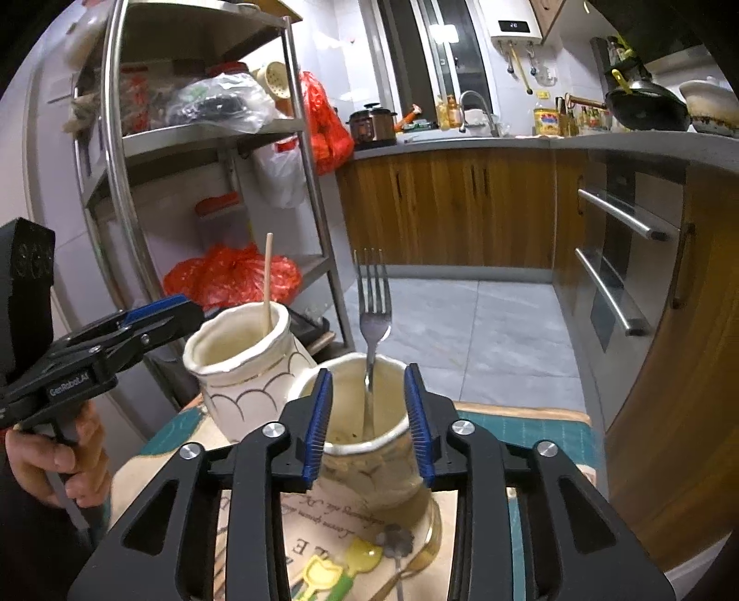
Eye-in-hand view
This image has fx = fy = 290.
more remote of the point at (x=586, y=438) and the point at (x=204, y=211): point at (x=204, y=211)
lens-to-metal fork distance (mm): 178
the point at (x=435, y=275) camera distance (mm): 1643
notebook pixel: Not found
